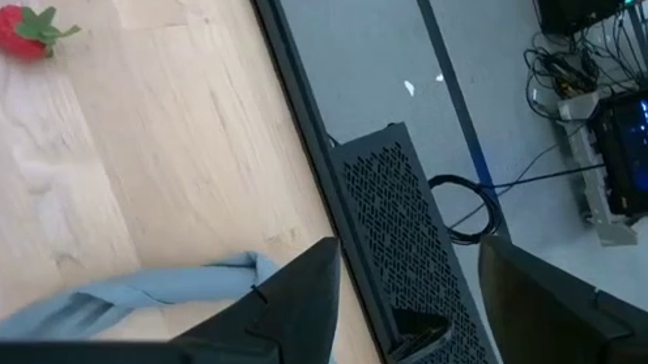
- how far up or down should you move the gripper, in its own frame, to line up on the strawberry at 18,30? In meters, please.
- The gripper should go 0.052m up.
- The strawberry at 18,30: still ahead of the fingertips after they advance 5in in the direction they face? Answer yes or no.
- yes
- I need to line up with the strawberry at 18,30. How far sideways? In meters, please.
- I'd say 0.235m to the left.
